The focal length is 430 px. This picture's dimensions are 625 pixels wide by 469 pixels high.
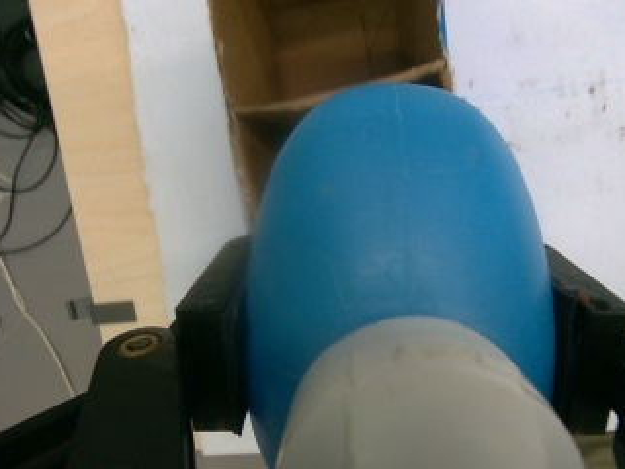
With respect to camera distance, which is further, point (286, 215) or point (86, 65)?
point (86, 65)

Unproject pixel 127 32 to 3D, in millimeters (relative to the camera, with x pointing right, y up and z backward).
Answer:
(-155, 170, -367)

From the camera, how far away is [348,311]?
0.236ft

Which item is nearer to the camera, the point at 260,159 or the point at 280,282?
the point at 280,282

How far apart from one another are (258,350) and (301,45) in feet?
1.006

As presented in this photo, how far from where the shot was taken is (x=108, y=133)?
39.2 centimetres

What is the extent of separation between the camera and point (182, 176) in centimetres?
37.7

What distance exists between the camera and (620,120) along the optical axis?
1.036ft

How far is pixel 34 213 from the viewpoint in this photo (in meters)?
1.131

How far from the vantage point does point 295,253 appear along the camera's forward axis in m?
0.079

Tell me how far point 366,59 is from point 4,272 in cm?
122.6

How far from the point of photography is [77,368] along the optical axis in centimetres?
119.0

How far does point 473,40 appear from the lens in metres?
0.323

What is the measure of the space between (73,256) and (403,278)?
1.240 metres

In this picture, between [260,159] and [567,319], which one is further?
[260,159]

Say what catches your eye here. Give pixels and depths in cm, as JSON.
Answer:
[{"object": "cardboard divider", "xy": [299, 102], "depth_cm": 18.9}]

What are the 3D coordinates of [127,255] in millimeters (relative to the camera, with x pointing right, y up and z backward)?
(-172, -19, -408)

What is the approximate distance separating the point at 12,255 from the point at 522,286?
1363mm
